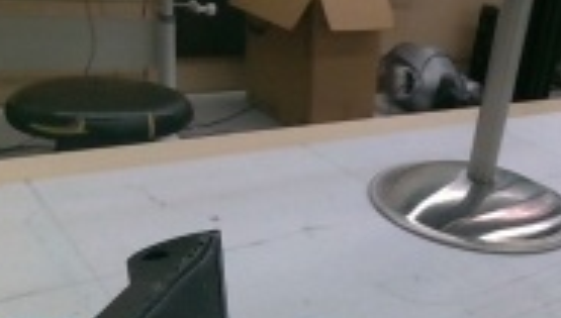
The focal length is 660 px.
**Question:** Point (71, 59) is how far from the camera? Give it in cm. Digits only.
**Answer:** 211.9

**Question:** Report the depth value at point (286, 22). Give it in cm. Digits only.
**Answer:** 239.6

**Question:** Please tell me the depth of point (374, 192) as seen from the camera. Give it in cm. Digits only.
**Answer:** 45.0

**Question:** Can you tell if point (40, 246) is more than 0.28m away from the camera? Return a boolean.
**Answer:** true

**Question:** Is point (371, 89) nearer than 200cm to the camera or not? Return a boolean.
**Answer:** false

